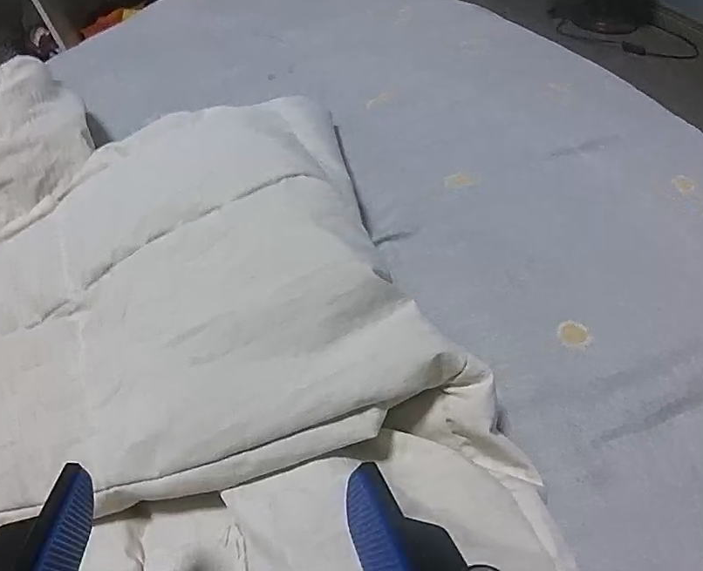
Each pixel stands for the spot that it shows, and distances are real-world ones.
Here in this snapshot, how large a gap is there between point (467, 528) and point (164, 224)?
16.8cm

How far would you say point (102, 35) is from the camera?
79.1 centimetres

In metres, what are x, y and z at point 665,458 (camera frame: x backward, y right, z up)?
(-0.158, 0.114, -0.054)

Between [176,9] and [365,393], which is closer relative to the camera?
[365,393]

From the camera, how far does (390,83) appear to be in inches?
15.19

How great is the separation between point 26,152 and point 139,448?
0.29m

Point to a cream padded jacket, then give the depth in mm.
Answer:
(139, 335), 183 mm

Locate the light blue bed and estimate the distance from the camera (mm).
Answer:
(618, 265), 222 mm

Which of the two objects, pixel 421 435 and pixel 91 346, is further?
pixel 91 346

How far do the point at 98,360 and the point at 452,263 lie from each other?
156mm

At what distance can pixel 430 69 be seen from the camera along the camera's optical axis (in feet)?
1.29

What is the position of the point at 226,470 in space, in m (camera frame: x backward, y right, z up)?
(-0.150, -0.036, -0.055)

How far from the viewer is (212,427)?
15.1 cm

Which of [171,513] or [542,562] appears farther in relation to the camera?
[171,513]

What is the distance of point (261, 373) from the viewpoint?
16.0cm

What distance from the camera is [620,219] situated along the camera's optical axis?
0.24 meters

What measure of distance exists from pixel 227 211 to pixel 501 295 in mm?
119

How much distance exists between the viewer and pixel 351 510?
0.374 ft

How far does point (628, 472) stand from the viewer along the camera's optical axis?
0.521 feet
